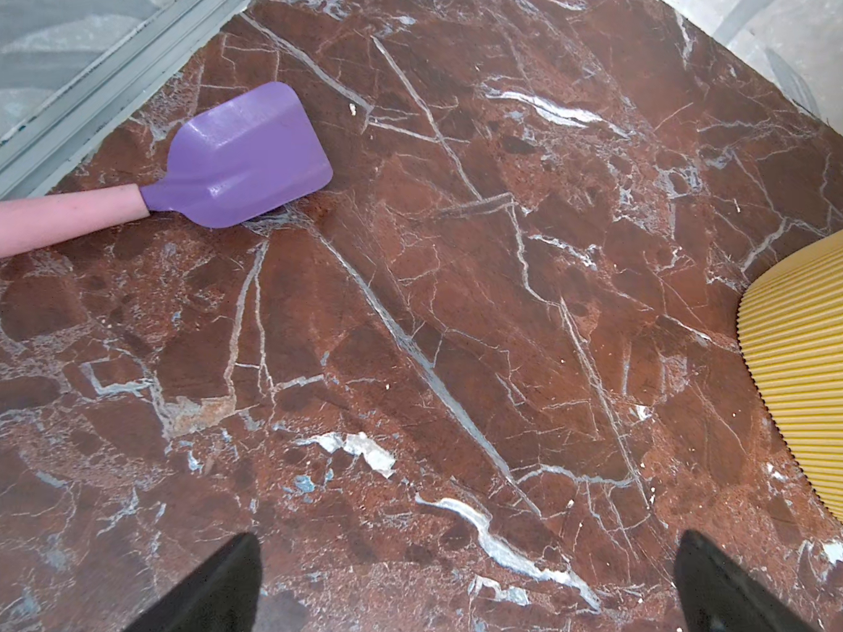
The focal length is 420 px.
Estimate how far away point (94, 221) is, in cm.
21.9
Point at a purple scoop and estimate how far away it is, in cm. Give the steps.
Pixel: (248, 162)
Endpoints: (145, 203), (312, 127)
Span in pixels = √((312 − 145)² + (203 − 127)²) = 183 px
Real span ≈ 10.0 cm
Distance = focal length × real span / span in pixels = 420 × 10.0 / 183 = 23.0 cm
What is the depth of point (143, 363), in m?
0.22
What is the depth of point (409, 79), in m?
0.31
